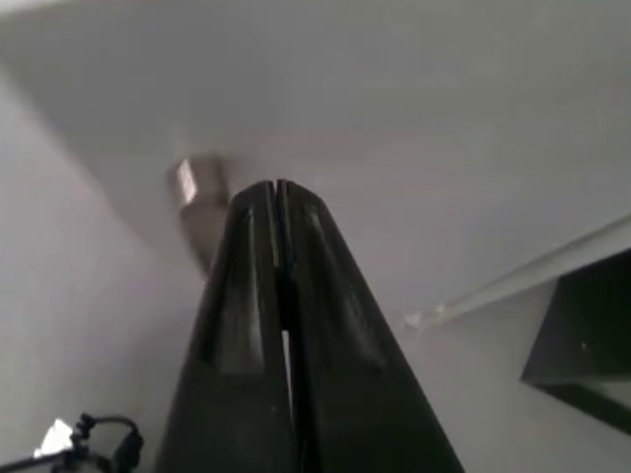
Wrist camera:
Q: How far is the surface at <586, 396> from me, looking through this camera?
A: 87 cm
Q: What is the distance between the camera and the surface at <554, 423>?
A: 92 cm
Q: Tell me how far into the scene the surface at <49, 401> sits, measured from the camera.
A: 89 cm
